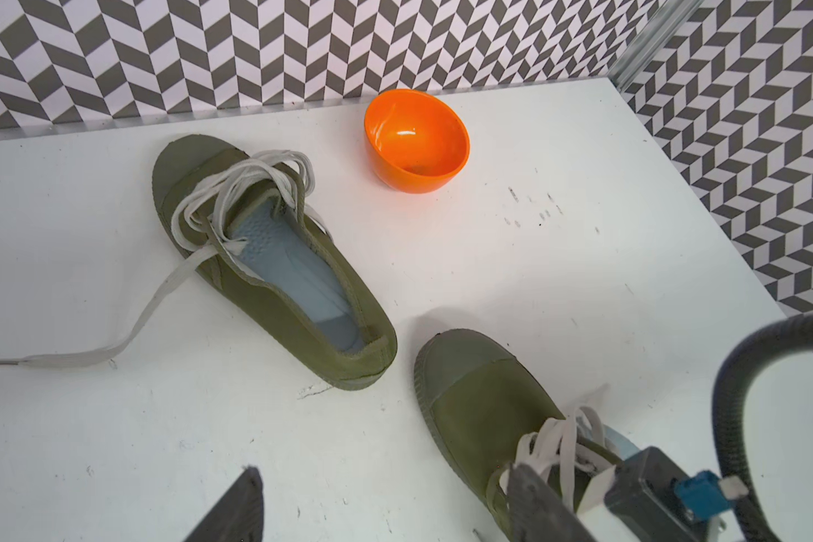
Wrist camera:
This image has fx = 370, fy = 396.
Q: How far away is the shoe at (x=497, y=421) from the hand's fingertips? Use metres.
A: 0.224 metres
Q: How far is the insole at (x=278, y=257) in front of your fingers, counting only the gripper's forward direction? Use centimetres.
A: 19.5 centimetres
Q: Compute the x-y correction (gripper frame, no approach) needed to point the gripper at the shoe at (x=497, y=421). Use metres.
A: Right by 0.107 metres and down by 0.143 metres
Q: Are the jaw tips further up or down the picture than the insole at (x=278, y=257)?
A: Down
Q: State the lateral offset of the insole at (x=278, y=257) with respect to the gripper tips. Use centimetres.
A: Left by 5.8 centimetres
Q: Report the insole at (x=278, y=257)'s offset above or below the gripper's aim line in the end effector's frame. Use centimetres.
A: Down by 4.5 centimetres
